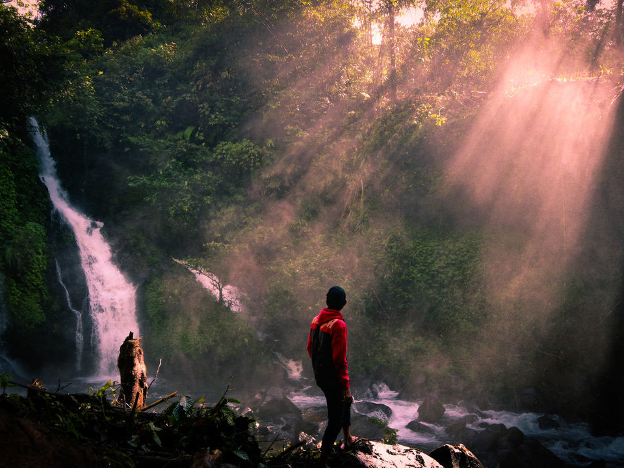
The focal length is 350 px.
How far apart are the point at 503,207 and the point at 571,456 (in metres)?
6.79

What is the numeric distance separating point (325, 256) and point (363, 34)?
10.6 metres

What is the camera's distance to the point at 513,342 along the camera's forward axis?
940 centimetres

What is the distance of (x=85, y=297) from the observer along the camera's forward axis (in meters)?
13.8

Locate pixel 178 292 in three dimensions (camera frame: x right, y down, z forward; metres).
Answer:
(-5.22, 2.31, 13.98)

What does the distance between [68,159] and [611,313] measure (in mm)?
19989

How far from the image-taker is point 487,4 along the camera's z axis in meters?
14.9

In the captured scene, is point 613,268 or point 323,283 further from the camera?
point 323,283

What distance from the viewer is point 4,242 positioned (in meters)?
12.7

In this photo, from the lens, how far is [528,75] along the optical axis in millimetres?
16351

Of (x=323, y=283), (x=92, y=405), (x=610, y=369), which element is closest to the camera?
(x=92, y=405)

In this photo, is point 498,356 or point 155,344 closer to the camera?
point 498,356

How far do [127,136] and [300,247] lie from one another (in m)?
9.86

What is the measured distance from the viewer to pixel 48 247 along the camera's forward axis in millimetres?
13795

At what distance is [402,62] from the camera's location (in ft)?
52.2

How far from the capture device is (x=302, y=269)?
12.3 metres

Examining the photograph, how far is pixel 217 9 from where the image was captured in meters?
16.4

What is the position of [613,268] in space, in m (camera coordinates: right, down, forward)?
(7.27, 0.82, 8.17)

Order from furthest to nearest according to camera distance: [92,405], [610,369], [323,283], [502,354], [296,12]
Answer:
[296,12] > [323,283] > [502,354] > [610,369] > [92,405]

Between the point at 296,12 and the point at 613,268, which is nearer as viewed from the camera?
the point at 613,268

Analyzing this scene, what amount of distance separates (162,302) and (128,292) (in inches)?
62.0

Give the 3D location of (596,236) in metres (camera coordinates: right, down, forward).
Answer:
(7.29, 0.08, 8.72)

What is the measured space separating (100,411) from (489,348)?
31.8ft
